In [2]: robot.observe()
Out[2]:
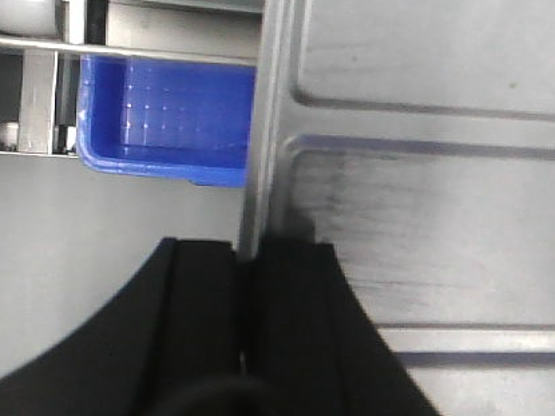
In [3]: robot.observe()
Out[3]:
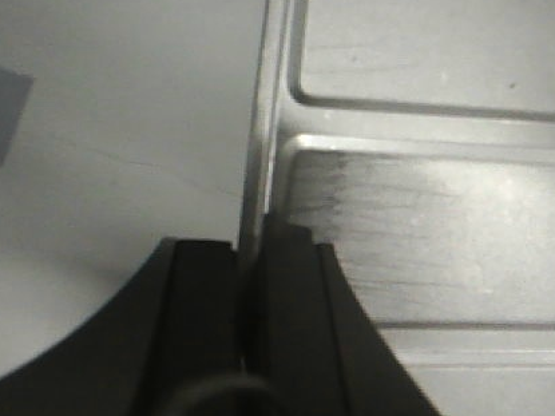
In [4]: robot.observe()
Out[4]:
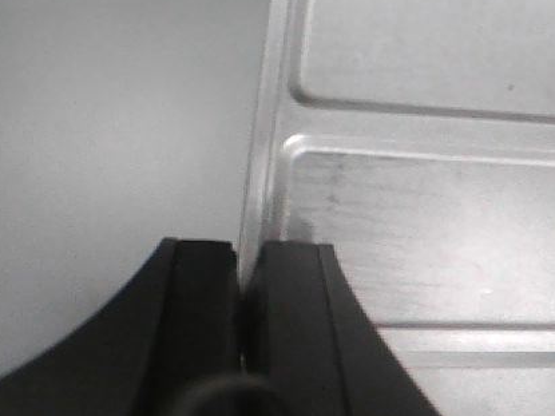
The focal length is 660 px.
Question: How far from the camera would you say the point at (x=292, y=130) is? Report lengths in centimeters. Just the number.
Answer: 13.1

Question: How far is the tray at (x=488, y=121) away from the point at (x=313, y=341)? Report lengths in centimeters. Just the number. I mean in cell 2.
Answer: 7.6

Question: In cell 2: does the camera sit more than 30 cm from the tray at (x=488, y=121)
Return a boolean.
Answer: false

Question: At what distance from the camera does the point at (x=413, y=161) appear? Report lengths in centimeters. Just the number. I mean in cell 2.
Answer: 14.0

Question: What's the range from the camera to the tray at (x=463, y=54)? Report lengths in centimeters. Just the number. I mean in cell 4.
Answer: 13.7

